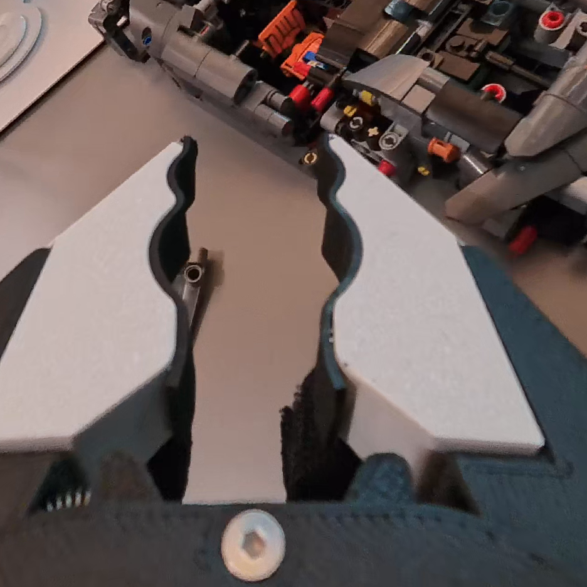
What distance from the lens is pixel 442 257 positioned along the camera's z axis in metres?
0.093

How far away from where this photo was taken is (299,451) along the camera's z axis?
0.597 feet

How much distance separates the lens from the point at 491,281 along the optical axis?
0.089 m

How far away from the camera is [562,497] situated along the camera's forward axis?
0.065 m

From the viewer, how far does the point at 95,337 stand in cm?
7.6

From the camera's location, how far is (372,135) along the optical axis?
0.176 metres

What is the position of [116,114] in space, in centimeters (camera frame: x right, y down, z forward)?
(-10.2, -10.4, 27.0)

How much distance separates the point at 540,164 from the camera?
147 millimetres

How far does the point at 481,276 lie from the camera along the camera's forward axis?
0.090m

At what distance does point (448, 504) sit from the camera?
0.069m
